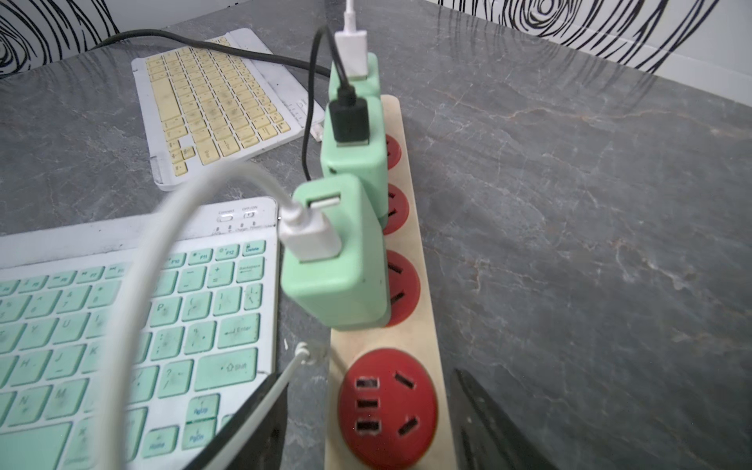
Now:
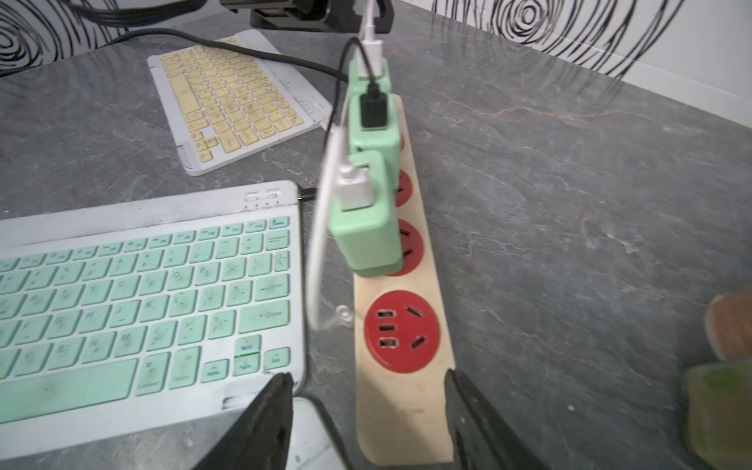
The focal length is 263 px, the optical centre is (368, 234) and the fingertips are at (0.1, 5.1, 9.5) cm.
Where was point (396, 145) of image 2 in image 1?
[381, 163]
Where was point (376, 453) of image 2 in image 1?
out of view
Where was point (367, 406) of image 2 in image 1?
out of view
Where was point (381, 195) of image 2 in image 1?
[352, 239]
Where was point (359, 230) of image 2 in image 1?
[322, 290]
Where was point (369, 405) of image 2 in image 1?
out of view
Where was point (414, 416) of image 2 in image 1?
out of view
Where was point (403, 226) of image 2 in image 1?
[394, 261]
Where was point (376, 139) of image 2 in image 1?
[354, 158]
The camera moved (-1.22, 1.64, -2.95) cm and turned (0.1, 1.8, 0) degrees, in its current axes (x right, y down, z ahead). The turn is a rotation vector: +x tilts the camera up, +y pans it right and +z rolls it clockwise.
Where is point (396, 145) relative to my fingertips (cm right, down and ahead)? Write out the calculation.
In image 1: (381, 163)
Lens distortion: small
Without the rotation = (381, 163) rotated by (-0.1, -1.8, 0) degrees = (373, 164)
Disparity in x = 373 − 396 = -23 px
Pixels from centre = 373 − 368 = 5 px
Depth = (focal length × move right − pixels from centre × move ahead) ÷ disparity = (263 × (-1.22) − 5 × (-2.95)) ÷ (-23) = (-320.86 − (-14.75)) ÷ (-23) = -306.11 ÷ (-23) = 13.3 cm
Right of the camera ≈ 1.5 cm
Down from the camera ≈ -4.2 cm
From the fingertips = (right, down, depth) − fingertips = (1.5, -4.2, 13.3) − (0.1, 5.1, 9.5) = (1.4, -9.3, 3.8) cm
If I closed now, would that point be between the fingertips? no
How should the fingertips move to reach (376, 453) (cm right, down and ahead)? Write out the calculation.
In image 1: out of view, so can't triangulate
Depth ≈ 10.3 cm
Right of the camera ≈ 0.3 cm
Down from the camera ≈ 8.0 cm
From the fingertips = (right, down, depth) − fingertips = (0.3, 8.0, 10.3) − (0.1, 5.1, 9.5) = (0.2, 2.9, 0.8) cm
If I closed now, would that point be between the fingertips? no
